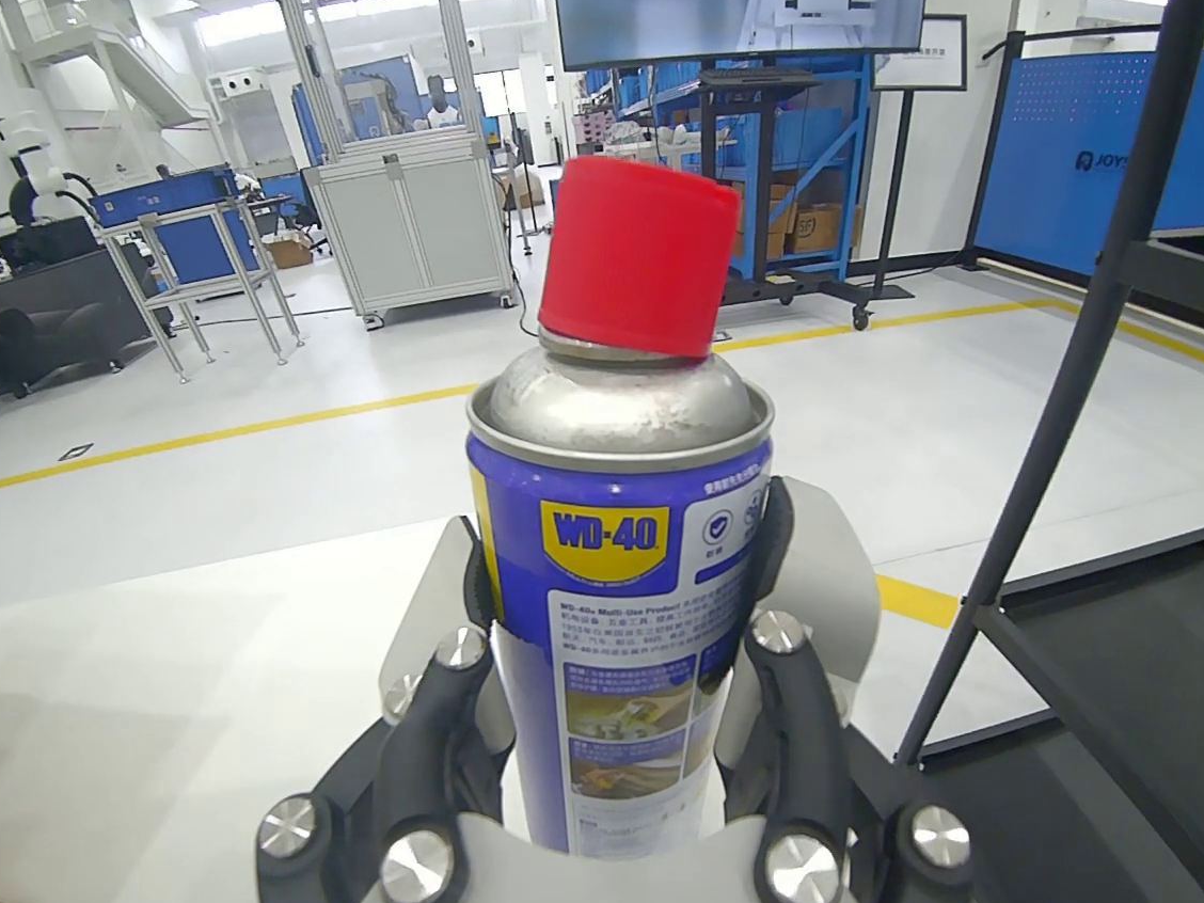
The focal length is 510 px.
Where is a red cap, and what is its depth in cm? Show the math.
Position in the image: (643, 241)
Edges: (623, 347), (654, 165)
Size in the image = sqrt((654 - 623)**2 + (347 - 165)**2) = 185 px
Real size ~ 2.7 cm
Depth = focal length * real size / size in the image = 510 * 2.7 / 185 = 7.4 cm
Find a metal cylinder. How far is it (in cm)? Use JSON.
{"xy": [619, 472], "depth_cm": 8.0}
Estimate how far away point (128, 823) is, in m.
0.207
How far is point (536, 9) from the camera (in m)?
3.860
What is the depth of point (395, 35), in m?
3.321
